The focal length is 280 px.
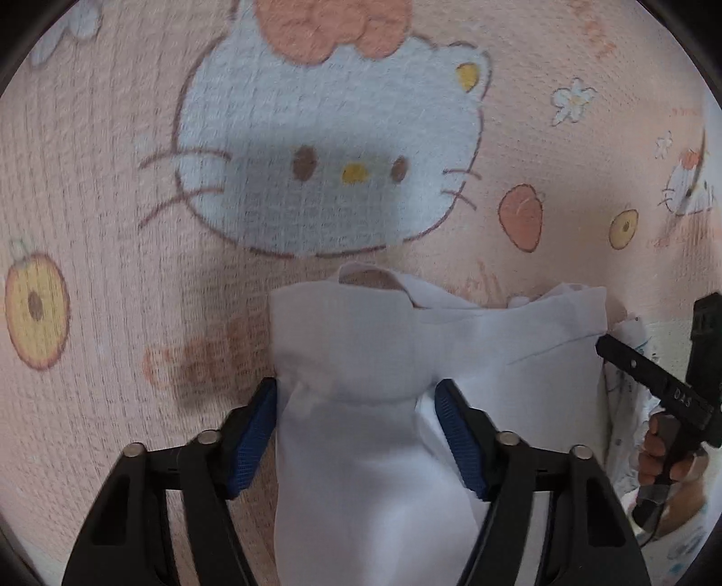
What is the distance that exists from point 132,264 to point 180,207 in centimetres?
3.3

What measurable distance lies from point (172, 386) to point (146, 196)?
0.282 ft

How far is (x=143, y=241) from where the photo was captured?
0.09 m

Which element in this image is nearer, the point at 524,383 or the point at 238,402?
the point at 238,402

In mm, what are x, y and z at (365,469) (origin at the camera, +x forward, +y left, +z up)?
(111, -3, -74)

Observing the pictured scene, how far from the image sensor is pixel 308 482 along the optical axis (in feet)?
0.35

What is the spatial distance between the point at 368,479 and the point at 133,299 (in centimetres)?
13.3

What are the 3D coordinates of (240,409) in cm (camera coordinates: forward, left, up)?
(8.6, 4.1, -3.6)

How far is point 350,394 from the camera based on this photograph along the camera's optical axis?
0.12 meters

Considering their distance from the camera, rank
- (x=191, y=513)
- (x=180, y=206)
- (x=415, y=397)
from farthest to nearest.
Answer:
(x=415, y=397)
(x=180, y=206)
(x=191, y=513)

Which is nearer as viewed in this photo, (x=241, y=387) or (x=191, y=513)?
(x=191, y=513)

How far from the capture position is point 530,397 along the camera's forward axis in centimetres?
17.1

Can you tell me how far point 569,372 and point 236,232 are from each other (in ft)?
0.84

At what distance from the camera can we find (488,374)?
15.9 centimetres

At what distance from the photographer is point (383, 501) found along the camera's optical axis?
0.356ft

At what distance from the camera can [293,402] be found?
0.369 ft

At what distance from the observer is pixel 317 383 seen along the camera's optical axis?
114mm
